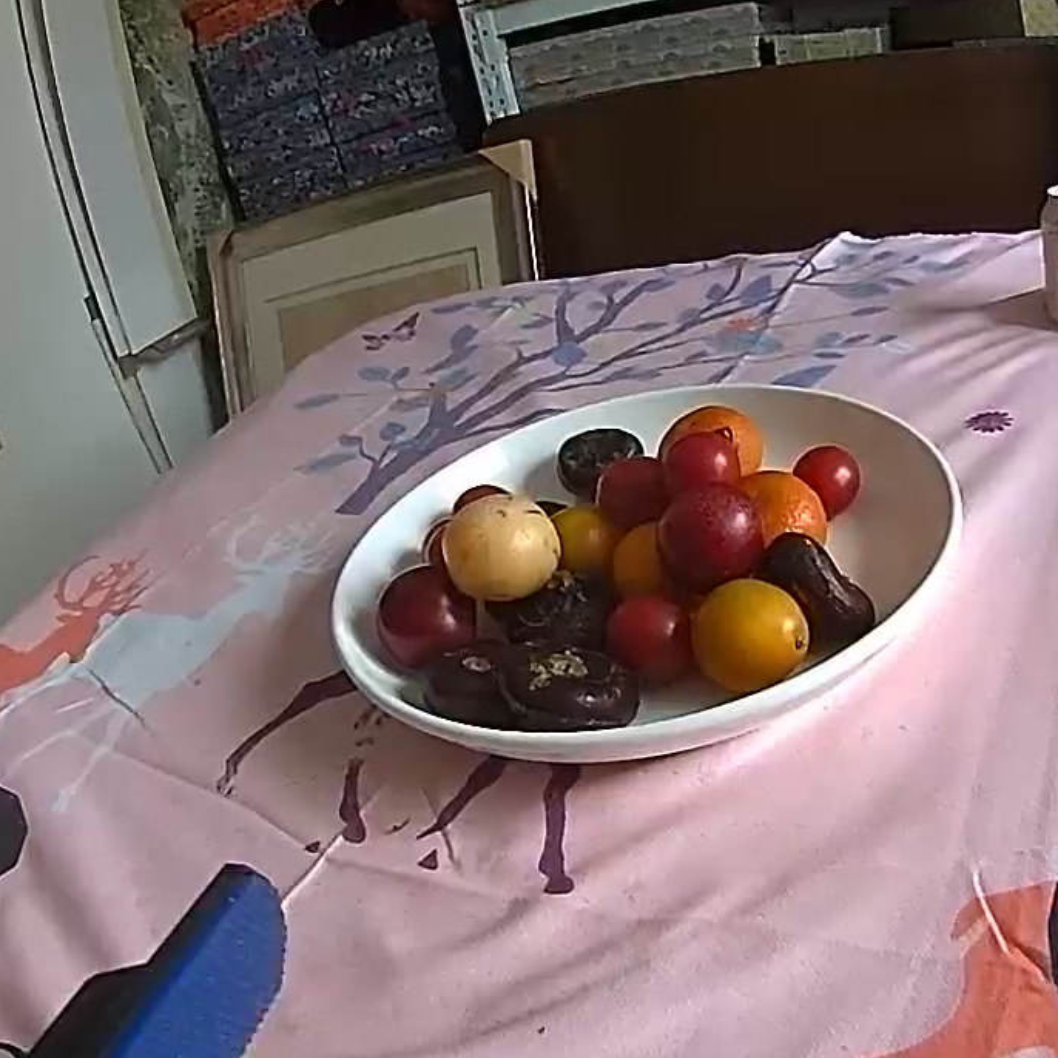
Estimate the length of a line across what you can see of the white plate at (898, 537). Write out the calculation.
True size ≈ 24.8 cm
Edges: (337, 646), (960, 502)
Size in pixels = sqrt((960 - 337)^2 + (646 - 502)^2) = 639 px
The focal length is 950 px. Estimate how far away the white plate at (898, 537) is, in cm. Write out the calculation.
Depth = focal length * true size / size in pixels = 950 * 24.8 / 639 = 36.9 cm
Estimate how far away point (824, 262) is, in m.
0.748
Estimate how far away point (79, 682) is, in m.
0.432
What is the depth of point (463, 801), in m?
0.318
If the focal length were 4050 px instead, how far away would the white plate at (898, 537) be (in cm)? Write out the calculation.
Depth = focal length * true size / size in pixels = 4050 * 24.8 / 639 = 157.2 cm
